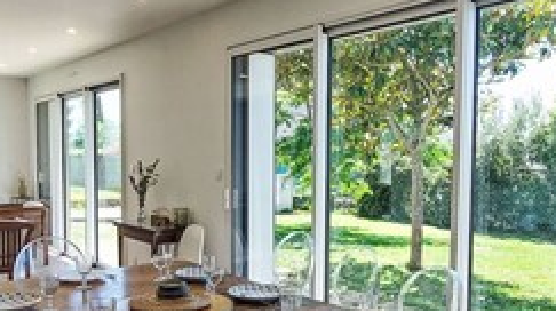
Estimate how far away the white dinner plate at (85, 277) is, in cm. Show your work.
Opposite edges: (56, 275), (106, 280)
Actual size ≈ 23.4 cm
Size in the image = √((106 - 56)² + (280 - 275)²) = 50 px
Focal length ≈ 560 px
Depth = focal length × actual size / size in the image = 560 × 23.4 / 50 = 262.1 cm
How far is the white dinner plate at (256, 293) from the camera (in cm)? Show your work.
Opposite edges: (226, 293), (280, 293)
Actual size ≈ 23.5 cm
Size in the image = 280 - 226 = 54 px
Depth = focal length × actual size / size in the image = 560 × 23.5 / 54 = 243.7 cm
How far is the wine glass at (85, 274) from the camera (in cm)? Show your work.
Opposite edges: (75, 243), (85, 298)
Actual size ≈ 25.8 cm
Size in the image = √((85 - 75)² + (298 - 243)²) = 56 px
Depth = focal length × actual size / size in the image = 560 × 25.8 / 56 = 258.0 cm
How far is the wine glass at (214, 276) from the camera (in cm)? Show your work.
Opposite edges: (211, 254), (216, 292)
Actual size ≈ 17.5 cm
Size in the image = √((216 - 211)² + (292 - 254)²) = 38 px
Depth = focal length × actual size / size in the image = 560 × 17.5 / 38 = 257.9 cm
